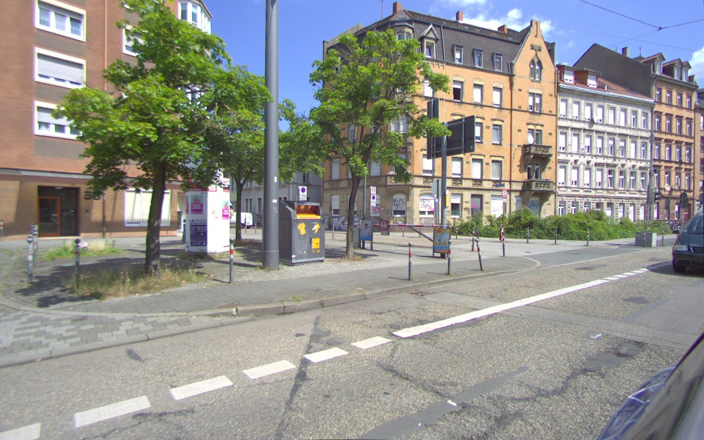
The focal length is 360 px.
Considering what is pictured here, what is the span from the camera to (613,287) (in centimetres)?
811

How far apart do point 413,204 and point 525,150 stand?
13.7 m

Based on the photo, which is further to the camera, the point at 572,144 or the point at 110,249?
the point at 572,144

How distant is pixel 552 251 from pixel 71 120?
1715 centimetres

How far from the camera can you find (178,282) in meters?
7.68

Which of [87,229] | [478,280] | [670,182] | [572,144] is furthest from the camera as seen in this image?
[670,182]

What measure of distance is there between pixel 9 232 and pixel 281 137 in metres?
16.6

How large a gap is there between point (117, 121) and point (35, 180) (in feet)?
53.5

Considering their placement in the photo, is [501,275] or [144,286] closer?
[144,286]

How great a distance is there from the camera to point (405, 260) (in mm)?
11865

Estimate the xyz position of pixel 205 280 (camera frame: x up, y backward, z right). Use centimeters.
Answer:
(-137, -804, -312)

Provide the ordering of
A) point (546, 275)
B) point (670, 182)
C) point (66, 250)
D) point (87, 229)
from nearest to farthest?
1. point (546, 275)
2. point (66, 250)
3. point (87, 229)
4. point (670, 182)

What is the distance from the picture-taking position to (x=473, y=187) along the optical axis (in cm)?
3410

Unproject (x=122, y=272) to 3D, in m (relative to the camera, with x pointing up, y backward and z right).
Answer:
(-1.11, -7.35, -4.53)

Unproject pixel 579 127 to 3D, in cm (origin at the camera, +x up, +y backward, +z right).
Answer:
(900, -3861, 2465)

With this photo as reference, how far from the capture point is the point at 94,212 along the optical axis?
20.9 m

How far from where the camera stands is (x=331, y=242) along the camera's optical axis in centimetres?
1924

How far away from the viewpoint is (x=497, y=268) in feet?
35.3

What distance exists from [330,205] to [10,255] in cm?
2698

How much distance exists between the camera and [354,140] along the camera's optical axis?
40.7 ft

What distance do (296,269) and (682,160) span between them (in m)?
55.7

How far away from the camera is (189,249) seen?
38.4 feet

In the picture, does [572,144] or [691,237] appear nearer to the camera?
[691,237]
